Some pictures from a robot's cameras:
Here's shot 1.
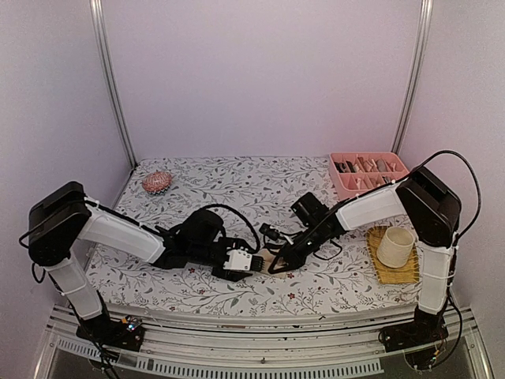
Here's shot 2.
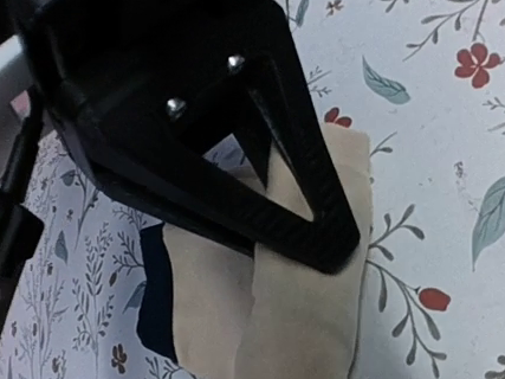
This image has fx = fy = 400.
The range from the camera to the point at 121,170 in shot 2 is 9.8 centimeters.
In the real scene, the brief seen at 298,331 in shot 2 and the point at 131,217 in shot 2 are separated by 15.5 centimeters, point to point.
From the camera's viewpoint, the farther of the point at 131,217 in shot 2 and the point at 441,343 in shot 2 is the point at 131,217 in shot 2.
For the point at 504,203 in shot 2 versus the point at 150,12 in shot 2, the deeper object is the point at 504,203 in shot 2.
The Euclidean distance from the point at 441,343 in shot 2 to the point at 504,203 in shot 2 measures 4.8 centimeters.
